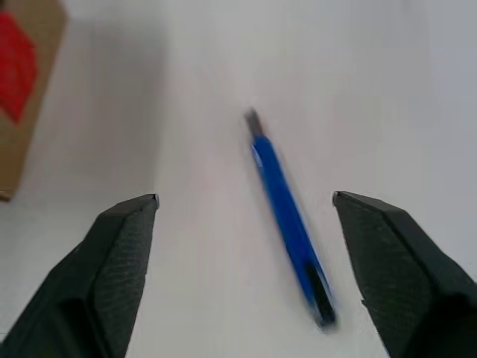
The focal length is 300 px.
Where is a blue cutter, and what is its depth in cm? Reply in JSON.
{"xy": [286, 216], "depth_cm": 16.9}
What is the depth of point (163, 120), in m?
0.196
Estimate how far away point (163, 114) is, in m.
0.198
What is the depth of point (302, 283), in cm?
15.8
